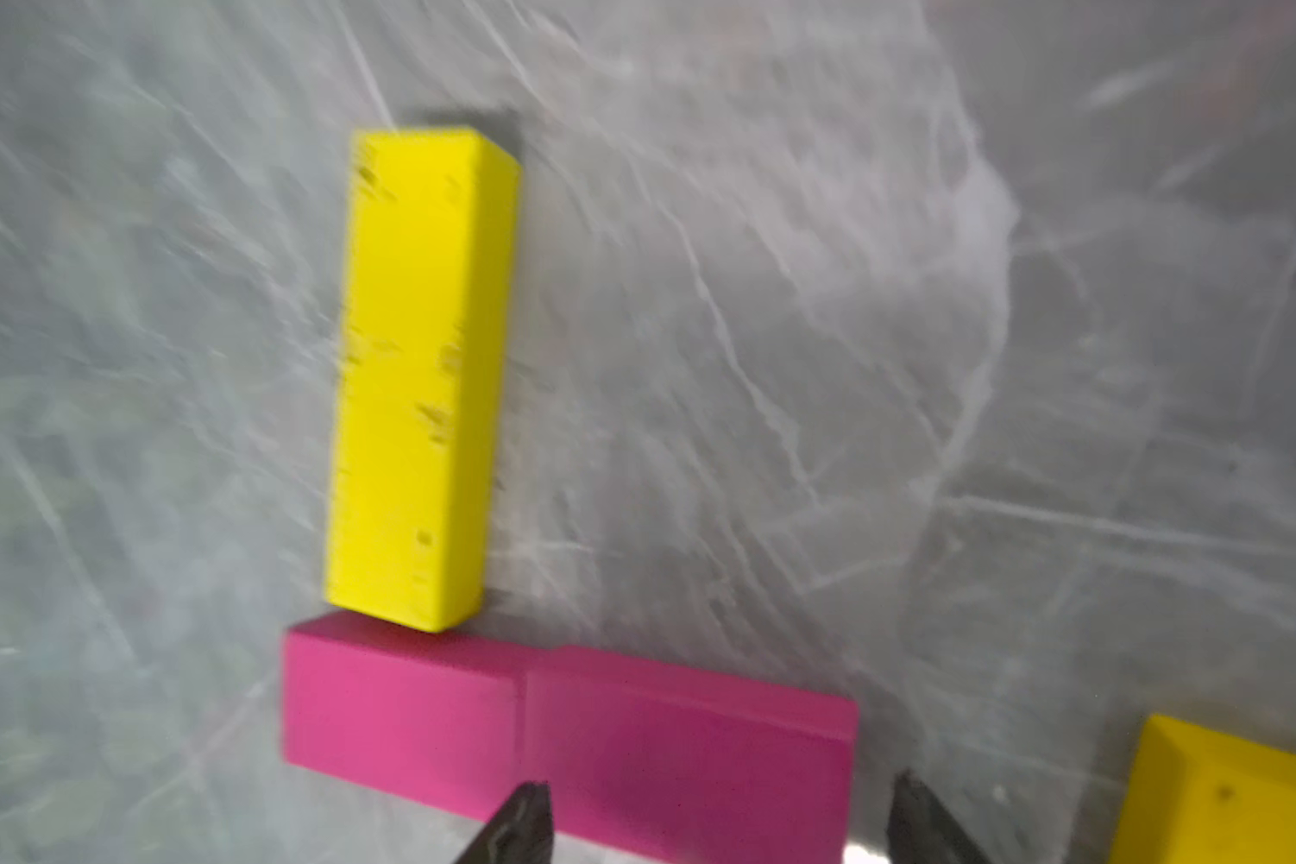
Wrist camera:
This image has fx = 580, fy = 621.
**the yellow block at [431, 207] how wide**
3 cm

